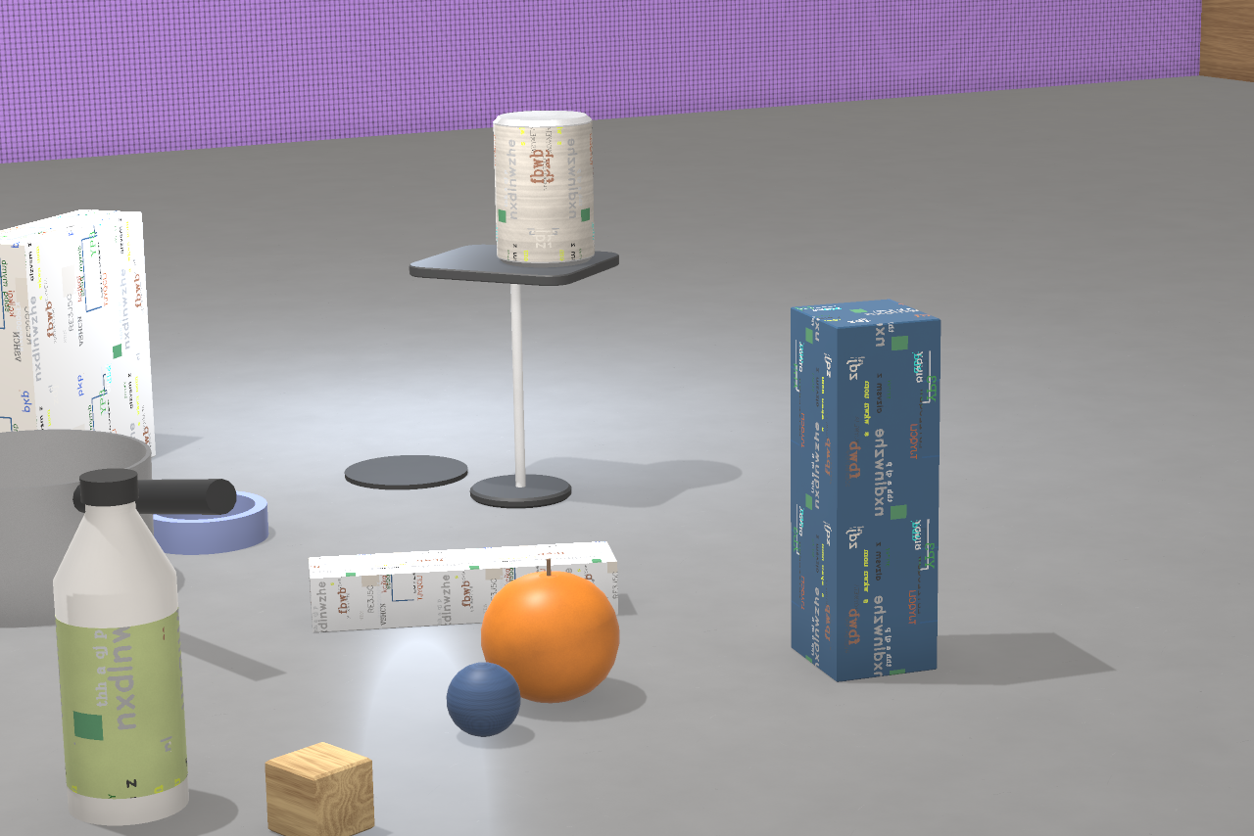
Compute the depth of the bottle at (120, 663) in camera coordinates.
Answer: 1.37 meters.
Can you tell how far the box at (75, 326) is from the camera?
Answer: It's 2.07 meters away.
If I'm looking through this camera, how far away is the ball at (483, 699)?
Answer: About 1.49 meters.
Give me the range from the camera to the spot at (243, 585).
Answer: About 1.82 meters.
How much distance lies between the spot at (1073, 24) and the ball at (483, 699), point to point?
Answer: They're about 3.66 meters apart.
